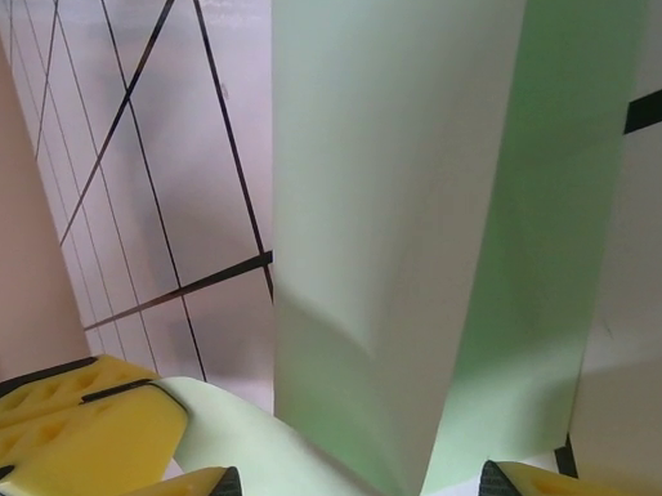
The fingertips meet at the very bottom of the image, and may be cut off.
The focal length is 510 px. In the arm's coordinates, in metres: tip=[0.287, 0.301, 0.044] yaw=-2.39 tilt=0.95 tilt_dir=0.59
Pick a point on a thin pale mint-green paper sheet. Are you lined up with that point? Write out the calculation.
Thin pale mint-green paper sheet: pixel (392, 79)
Going straight down, the gripper lands at: (475, 433)
Gap right in the image ≈ -0.026 m
Gap up in the image ≈ 0.072 m
Image right, in the arm's axes = (cos(yaw), sin(yaw)) = (cos(-2.39), sin(-2.39)) = (-0.731, -0.683)
Image up, in the arm's axes = (-sin(yaw), cos(yaw)) = (0.683, -0.731)
Move = gap right × image right + gap up × image up = -0.026 × (-0.731, -0.683) + 0.072 × (0.683, -0.731) = (0.068, -0.035) m
New position = tip + move = (0.287, 0.301) + (0.068, -0.035) = (0.355, 0.266) m
Distance to move = √(0.068² + (-0.035)²) = 0.076 m
Lined up (within 0.02 m)? 0.076 ≥ 0.02, so no
